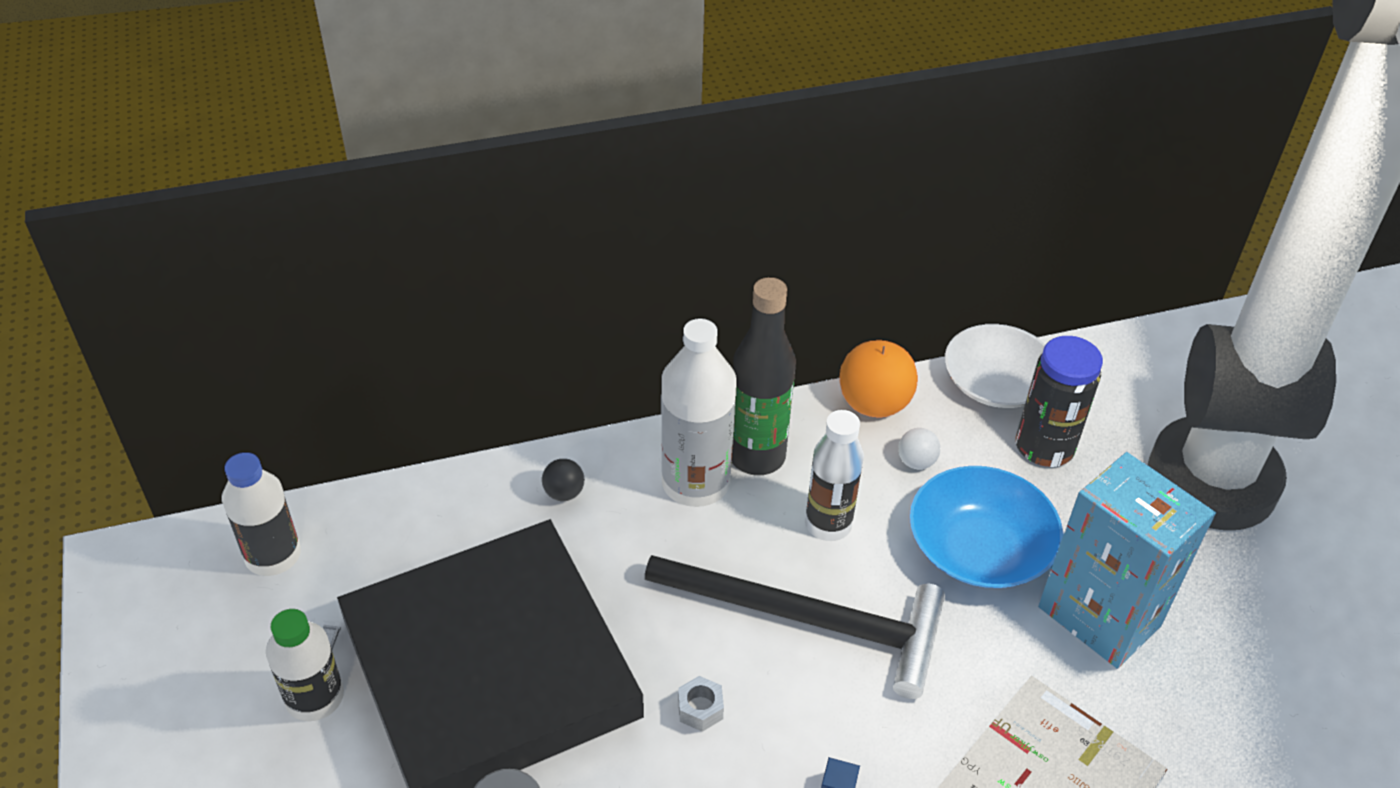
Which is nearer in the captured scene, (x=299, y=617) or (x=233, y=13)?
(x=299, y=617)

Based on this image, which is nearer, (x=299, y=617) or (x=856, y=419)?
(x=299, y=617)

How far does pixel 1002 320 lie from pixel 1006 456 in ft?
2.23

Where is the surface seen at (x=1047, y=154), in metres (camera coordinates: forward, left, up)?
(1.846, -0.466, 0.321)

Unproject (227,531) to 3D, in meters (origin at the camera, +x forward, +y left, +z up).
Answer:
(1.343, 0.461, -0.134)

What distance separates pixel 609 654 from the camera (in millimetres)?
1210

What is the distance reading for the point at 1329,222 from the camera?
1.12 metres

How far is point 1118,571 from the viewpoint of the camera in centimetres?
118.7

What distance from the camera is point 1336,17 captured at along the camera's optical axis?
104.7 centimetres

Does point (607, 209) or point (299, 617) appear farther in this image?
point (607, 209)

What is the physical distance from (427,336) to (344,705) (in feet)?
2.12

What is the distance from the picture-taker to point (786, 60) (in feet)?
10.90

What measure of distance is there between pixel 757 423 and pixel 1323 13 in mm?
1043

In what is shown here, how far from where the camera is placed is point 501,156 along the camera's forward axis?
1593mm

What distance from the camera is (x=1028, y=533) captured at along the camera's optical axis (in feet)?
4.43

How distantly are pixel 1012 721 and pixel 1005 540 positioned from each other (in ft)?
0.68

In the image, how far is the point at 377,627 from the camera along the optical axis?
4.015ft
